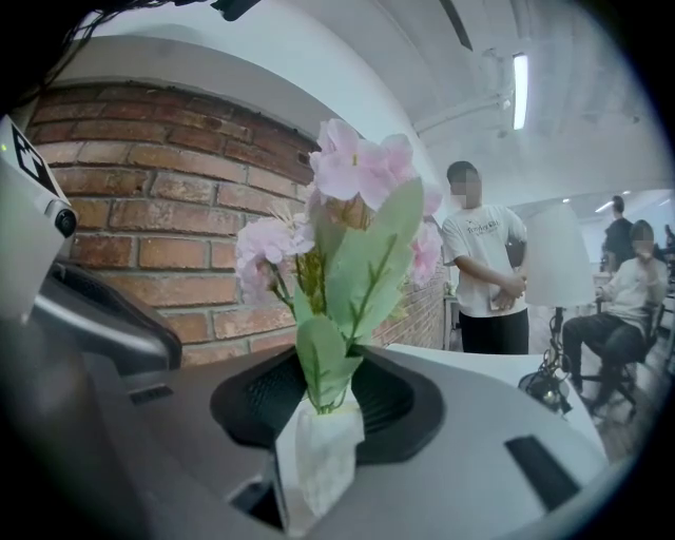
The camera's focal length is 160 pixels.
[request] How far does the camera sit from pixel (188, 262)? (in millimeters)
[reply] approximately 203 millimeters
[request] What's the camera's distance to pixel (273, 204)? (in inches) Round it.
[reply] approximately 13 inches
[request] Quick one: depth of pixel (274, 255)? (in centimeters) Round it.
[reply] approximately 11 centimeters
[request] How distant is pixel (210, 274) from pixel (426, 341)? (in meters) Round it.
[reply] approximately 1.29 meters
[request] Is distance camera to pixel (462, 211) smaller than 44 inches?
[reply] yes
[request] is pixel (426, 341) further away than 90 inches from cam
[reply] no
